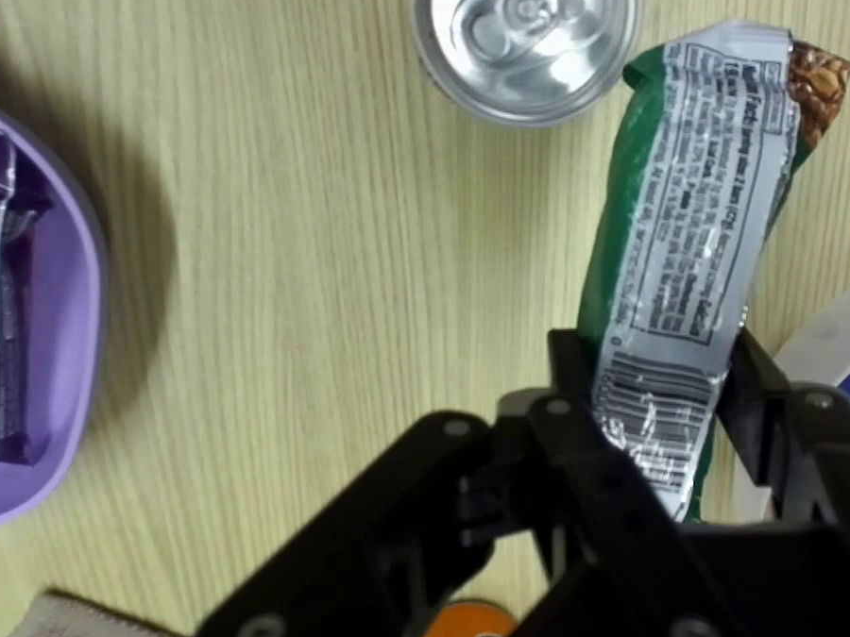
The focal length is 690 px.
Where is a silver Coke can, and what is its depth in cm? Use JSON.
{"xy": [527, 36], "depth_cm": 16.3}
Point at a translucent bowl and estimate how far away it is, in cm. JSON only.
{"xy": [842, 310], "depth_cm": 25.4}
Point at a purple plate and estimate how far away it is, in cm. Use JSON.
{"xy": [89, 343], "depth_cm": 25.7}
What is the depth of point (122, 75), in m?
0.255
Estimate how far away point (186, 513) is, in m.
0.322
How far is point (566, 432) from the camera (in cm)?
11.7
